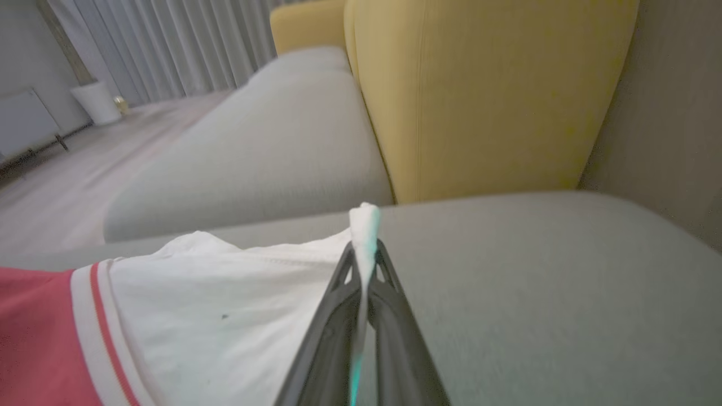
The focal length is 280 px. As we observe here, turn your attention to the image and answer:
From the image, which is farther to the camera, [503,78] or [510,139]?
[510,139]

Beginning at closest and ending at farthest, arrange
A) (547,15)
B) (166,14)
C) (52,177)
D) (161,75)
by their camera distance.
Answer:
(547,15)
(52,177)
(166,14)
(161,75)

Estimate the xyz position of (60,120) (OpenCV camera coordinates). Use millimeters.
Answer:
(-2759, -961, 2396)

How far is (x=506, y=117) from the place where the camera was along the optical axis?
37.4 centimetres

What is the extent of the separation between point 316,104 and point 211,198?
1.502ft

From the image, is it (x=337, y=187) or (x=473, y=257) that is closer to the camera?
(x=473, y=257)

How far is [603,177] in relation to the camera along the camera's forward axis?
42.8cm

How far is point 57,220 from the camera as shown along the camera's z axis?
1.23 metres

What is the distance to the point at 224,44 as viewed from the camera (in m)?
3.07

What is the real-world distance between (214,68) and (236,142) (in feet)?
11.15

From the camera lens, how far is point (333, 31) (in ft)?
7.51

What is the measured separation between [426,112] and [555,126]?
187mm

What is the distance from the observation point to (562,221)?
0.30 metres

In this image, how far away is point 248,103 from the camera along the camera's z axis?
0.90 meters

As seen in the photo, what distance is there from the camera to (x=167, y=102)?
313.1 centimetres

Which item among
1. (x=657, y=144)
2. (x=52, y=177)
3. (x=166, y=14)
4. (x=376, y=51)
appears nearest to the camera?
(x=657, y=144)

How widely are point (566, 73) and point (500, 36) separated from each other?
10.6 centimetres

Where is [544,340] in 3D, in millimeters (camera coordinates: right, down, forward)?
(127, 80, 190)

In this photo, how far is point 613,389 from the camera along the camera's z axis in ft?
0.53

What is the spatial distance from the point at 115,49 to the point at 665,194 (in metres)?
4.56

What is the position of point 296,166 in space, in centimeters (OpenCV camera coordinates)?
(-12.2, -10.9, 51.8)

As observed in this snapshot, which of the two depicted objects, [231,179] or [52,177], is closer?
[231,179]

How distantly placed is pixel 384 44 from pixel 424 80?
178mm
